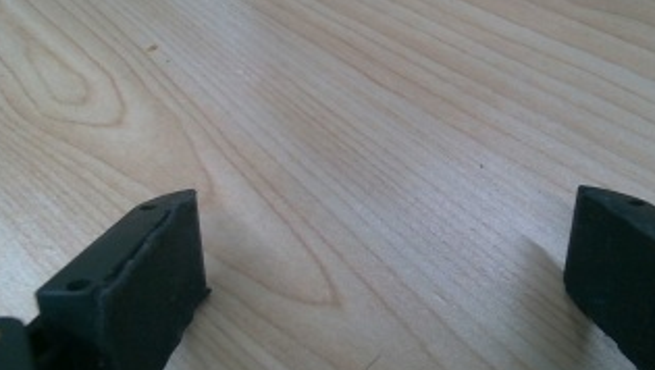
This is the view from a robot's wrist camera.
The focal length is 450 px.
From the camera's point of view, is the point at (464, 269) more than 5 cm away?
Yes

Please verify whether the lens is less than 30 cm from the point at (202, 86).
Yes

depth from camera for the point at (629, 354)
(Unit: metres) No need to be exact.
Roughly 0.07 m

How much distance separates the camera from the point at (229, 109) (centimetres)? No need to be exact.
Roughly 13 cm

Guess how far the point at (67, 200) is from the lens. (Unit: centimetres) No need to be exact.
Roughly 11 cm

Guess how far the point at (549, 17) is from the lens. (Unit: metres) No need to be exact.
Roughly 0.14 m

